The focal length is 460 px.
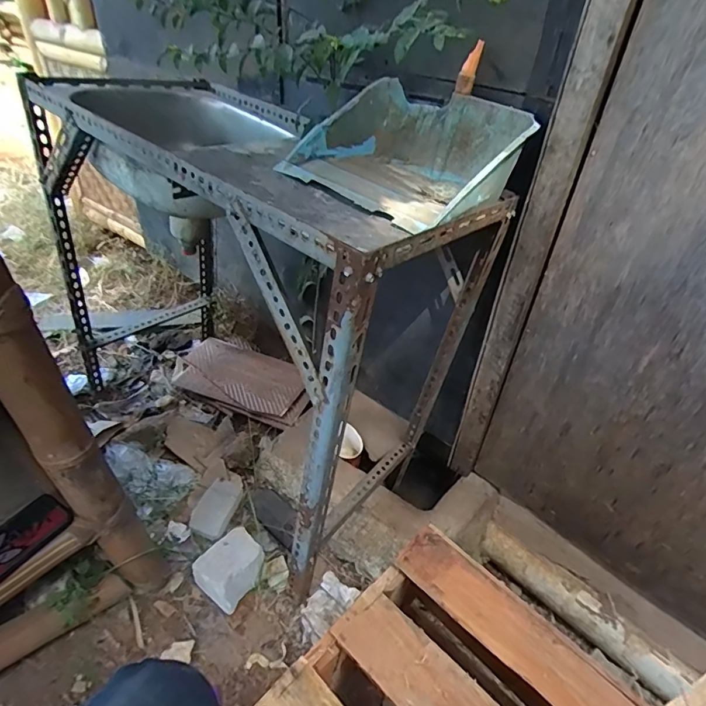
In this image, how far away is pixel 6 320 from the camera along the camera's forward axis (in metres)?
0.530

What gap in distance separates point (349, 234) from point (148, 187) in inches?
17.73

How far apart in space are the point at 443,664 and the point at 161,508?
2.377ft

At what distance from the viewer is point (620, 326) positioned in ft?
2.376

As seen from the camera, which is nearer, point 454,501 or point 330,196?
point 330,196

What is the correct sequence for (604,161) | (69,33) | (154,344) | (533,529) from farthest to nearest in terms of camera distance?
1. (69,33)
2. (154,344)
3. (533,529)
4. (604,161)

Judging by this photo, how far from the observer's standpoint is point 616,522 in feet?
2.881

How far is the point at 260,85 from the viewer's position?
1.107 m

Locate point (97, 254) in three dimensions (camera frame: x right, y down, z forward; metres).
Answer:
(-1.071, -0.413, 1.911)

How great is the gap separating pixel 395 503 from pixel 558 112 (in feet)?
2.629

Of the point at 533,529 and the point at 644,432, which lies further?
the point at 533,529

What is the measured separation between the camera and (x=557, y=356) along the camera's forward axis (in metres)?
0.818

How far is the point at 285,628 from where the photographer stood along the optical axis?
91.0 cm

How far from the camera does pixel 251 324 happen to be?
156.8cm

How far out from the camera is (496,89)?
2.414 feet

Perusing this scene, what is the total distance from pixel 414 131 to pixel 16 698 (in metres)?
1.190

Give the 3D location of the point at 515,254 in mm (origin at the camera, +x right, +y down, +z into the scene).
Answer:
(272, -165, 765)

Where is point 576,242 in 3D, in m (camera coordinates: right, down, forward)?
(0.353, -0.174, 0.720)

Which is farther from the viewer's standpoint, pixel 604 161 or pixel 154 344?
pixel 154 344

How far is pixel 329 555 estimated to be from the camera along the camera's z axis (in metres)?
1.033

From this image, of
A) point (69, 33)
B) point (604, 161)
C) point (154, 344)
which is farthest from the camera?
point (69, 33)

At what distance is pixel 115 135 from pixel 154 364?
0.871 metres

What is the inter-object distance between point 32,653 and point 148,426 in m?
0.518
